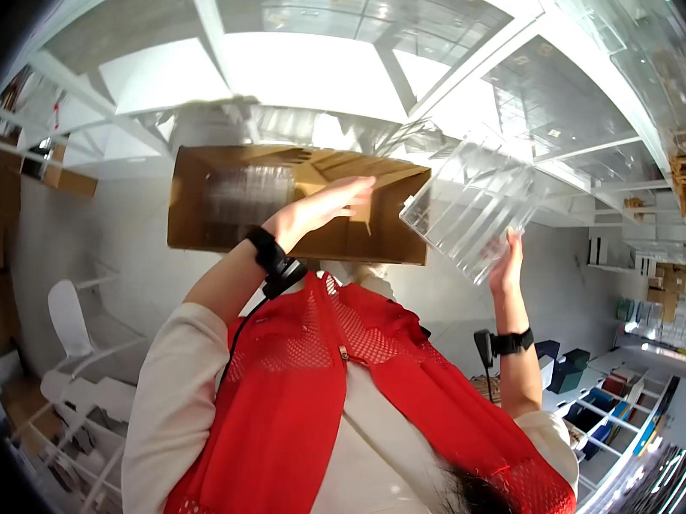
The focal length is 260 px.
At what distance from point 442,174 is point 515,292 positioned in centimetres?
107.4

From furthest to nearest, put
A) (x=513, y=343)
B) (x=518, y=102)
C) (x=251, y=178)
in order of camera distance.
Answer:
(x=251, y=178), (x=518, y=102), (x=513, y=343)

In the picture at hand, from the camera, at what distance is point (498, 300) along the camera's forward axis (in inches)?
15.31

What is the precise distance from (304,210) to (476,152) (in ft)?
2.99

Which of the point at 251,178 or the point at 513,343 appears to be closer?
the point at 513,343

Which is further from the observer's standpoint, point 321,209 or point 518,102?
point 518,102

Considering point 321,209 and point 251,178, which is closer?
point 321,209

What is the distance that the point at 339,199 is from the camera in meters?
0.35

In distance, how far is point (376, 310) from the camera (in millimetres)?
448

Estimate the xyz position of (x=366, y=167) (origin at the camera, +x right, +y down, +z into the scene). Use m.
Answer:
(0.080, -0.317, 0.897)

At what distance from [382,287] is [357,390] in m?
0.59

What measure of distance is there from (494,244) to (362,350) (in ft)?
1.12

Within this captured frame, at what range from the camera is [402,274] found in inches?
49.98

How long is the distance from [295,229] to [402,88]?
45.1cm

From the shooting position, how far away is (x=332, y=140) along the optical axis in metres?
0.88

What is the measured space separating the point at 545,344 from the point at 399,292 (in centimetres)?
131.9

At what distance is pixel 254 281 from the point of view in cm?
32.3

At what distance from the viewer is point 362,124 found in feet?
2.80

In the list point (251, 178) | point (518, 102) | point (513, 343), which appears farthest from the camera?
point (251, 178)

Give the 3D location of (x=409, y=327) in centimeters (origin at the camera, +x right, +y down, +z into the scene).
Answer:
(11.1, 11.9, 42.3)

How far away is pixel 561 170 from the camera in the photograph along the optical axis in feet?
2.27

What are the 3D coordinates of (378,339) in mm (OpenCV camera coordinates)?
(49, 116, 357)

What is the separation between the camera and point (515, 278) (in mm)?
359
